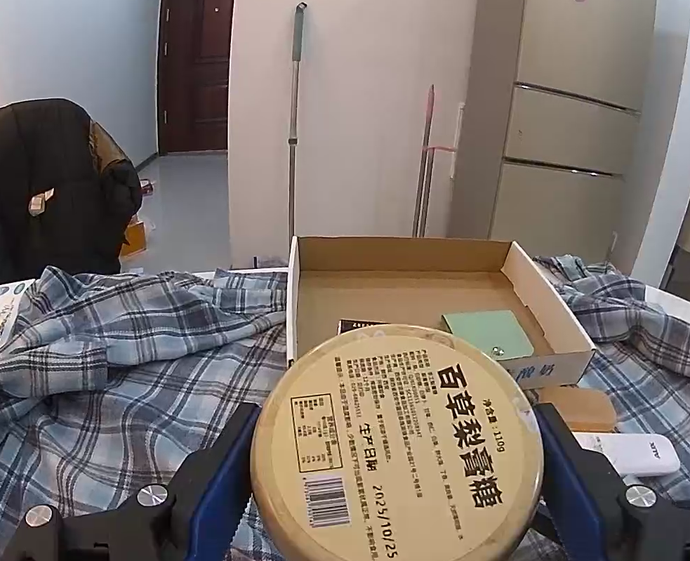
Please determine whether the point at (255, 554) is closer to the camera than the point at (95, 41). yep
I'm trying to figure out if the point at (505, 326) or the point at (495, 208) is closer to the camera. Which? point at (505, 326)
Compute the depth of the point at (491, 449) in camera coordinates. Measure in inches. 3
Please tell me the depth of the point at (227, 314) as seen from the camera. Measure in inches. 15
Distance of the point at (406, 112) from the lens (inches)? 64
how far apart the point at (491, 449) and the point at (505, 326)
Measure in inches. 12
